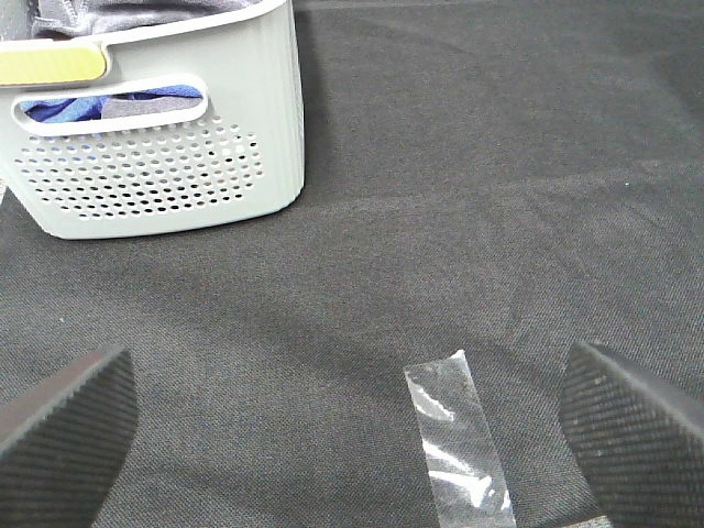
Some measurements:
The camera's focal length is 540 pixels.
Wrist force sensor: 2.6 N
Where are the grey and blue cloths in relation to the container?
Inside it
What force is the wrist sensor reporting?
2.6 N
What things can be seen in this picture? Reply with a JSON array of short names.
["plastic basket", "folded cloths", "strip of clear shiny plastic", "dark fabric surface", "two ribbed gripper fingers"]
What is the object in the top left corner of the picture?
A pale plastic basket
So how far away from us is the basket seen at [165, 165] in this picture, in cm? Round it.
40 cm.
